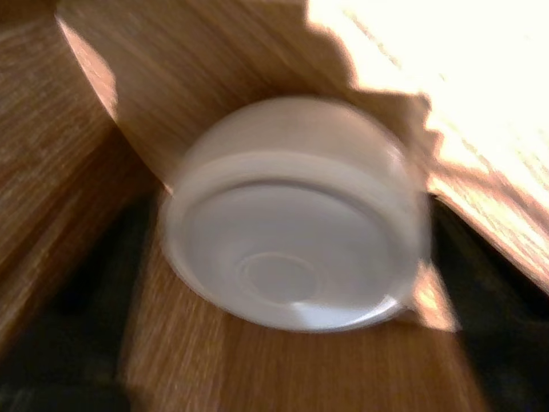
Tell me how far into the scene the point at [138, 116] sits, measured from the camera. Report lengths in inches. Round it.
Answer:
6 inches
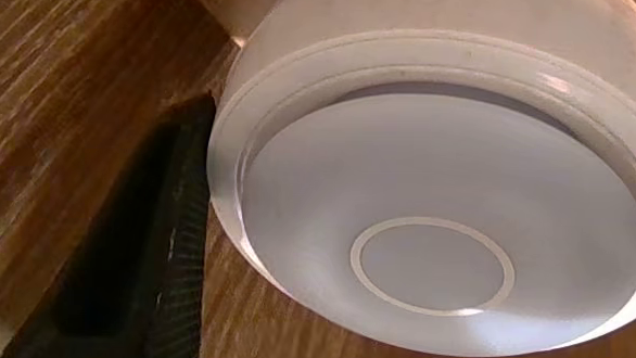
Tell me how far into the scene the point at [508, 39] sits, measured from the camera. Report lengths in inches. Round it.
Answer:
3 inches
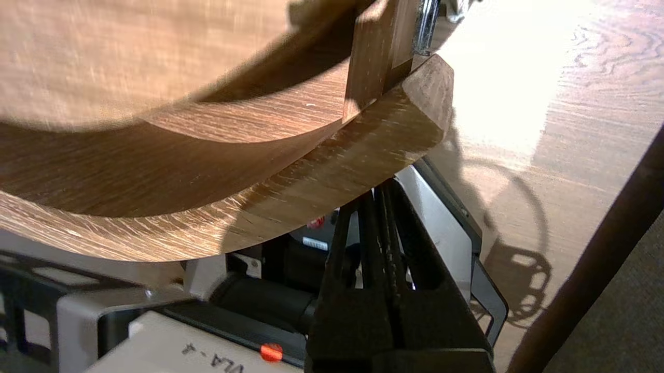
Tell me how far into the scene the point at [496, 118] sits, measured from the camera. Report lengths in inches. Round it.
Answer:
25 inches
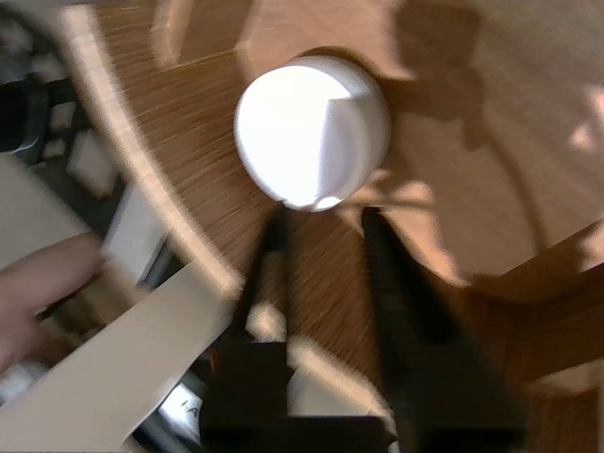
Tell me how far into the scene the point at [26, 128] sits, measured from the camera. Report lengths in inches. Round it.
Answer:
14 inches
